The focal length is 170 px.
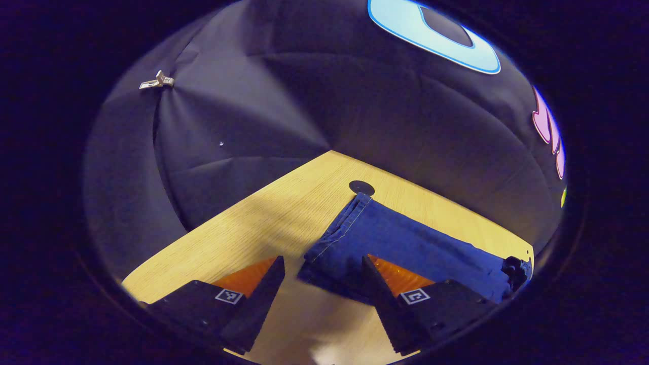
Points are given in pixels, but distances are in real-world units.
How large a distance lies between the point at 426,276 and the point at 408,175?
28.0cm

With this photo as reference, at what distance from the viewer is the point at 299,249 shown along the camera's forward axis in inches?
7.03

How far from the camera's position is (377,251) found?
0.612ft

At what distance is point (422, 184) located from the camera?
0.358 metres

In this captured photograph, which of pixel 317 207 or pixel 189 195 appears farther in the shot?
pixel 189 195

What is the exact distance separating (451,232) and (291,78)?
0.513 m

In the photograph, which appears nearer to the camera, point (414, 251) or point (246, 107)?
point (414, 251)

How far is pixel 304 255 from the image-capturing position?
16.8cm

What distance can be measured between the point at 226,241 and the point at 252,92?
37.2cm

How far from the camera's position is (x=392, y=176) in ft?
1.238

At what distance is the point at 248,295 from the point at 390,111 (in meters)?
0.360

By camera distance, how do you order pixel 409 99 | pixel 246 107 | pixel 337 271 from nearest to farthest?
pixel 337 271 → pixel 409 99 → pixel 246 107

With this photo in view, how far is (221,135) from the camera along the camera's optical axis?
1.152 ft

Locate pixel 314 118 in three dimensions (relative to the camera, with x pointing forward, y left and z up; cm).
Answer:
(36.8, 2.3, 18.6)

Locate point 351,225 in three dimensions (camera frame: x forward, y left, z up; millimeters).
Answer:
(223, -40, -66)

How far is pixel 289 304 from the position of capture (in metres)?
0.114

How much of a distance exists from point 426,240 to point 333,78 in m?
0.382

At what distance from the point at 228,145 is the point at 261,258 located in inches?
14.17

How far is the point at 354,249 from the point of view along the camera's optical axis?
18.5 cm

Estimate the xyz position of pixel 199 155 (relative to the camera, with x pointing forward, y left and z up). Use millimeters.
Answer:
(341, 337, 90)

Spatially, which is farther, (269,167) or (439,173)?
(269,167)

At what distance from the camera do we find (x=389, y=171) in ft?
1.280

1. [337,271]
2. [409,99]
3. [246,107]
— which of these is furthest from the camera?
[246,107]
